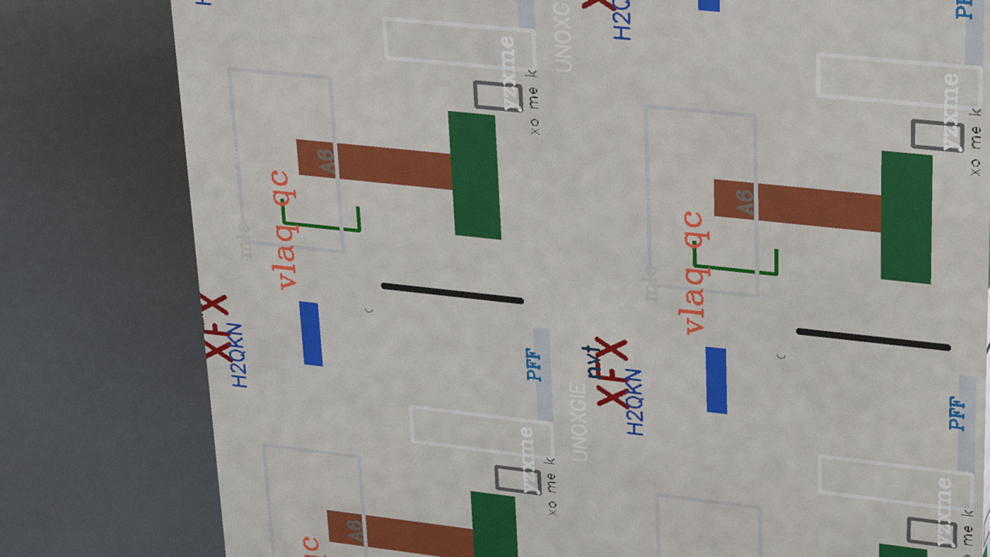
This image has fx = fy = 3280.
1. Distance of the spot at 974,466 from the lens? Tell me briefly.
Estimated at 786 millimeters.
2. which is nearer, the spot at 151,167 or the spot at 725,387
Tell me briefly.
The spot at 725,387 is closer to the camera.
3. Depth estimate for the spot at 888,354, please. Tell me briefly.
Approximately 780 millimeters.
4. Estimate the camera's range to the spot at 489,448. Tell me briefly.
Its depth is about 829 millimeters.
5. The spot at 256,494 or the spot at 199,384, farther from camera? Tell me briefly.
Looks like the spot at 199,384.
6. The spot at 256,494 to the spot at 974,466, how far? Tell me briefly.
About 192 millimeters.
